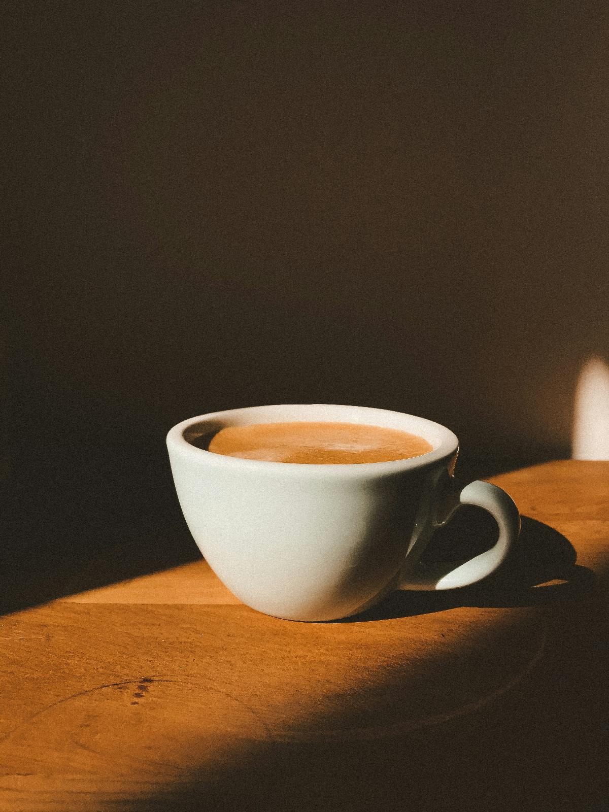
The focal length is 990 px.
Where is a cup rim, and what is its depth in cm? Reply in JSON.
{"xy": [315, 469], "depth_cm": 31.9}
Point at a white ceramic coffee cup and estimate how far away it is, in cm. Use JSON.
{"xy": [328, 515], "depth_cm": 32.2}
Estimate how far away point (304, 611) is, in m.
0.345
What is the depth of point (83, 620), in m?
0.357
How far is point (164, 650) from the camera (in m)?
0.338
